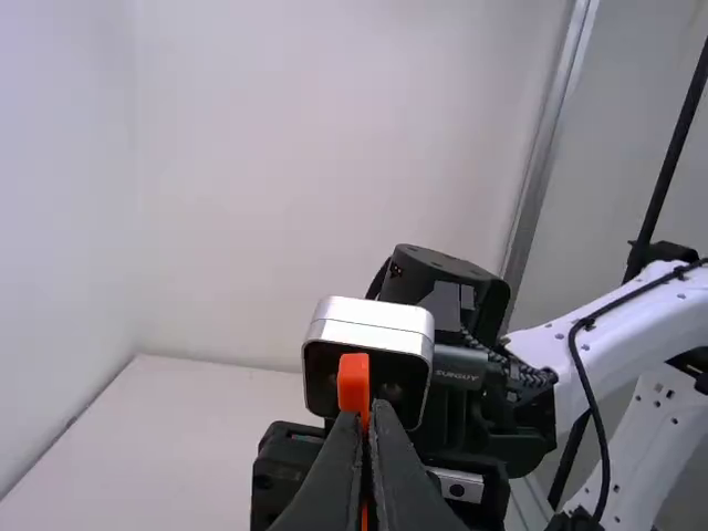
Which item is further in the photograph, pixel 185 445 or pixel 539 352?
pixel 185 445

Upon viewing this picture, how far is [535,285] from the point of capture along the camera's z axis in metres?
0.918

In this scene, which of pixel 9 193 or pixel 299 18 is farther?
pixel 299 18

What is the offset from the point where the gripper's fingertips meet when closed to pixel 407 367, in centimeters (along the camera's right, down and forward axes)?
(1.4, -0.3, 4.4)

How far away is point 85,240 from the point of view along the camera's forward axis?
28.64 inches

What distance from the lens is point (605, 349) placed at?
0.304 m

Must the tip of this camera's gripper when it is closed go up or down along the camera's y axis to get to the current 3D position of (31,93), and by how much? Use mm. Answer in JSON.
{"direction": "up", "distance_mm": 269}

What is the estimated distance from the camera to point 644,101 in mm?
800

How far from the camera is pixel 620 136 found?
32.37 inches

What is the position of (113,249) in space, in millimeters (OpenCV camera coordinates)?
(-482, -39, 825)

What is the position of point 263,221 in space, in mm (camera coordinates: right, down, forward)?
(-206, -99, 892)

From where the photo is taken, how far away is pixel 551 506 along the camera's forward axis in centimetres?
67.8

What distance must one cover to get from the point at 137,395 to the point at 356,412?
34.75 inches

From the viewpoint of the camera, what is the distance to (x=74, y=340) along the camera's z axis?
72.8 centimetres

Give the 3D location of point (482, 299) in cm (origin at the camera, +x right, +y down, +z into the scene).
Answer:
(6.6, 1.6, 23.8)

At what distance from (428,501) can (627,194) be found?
971mm

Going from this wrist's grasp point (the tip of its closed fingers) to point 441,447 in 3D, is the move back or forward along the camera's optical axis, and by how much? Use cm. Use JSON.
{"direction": "forward", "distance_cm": 8.2}

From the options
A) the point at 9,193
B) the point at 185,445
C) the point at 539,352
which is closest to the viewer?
the point at 539,352

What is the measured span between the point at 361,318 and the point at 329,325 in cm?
1.1

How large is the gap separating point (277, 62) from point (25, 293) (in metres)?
0.564

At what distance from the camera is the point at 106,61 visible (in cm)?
73.0

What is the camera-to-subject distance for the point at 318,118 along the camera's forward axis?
0.837 m

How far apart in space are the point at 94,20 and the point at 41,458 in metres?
0.690

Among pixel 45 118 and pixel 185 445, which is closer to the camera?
pixel 45 118

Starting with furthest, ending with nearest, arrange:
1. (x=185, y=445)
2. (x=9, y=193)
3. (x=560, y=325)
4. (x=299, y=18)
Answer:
(x=299, y=18), (x=185, y=445), (x=9, y=193), (x=560, y=325)

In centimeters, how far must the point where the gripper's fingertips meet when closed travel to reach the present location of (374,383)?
5.1
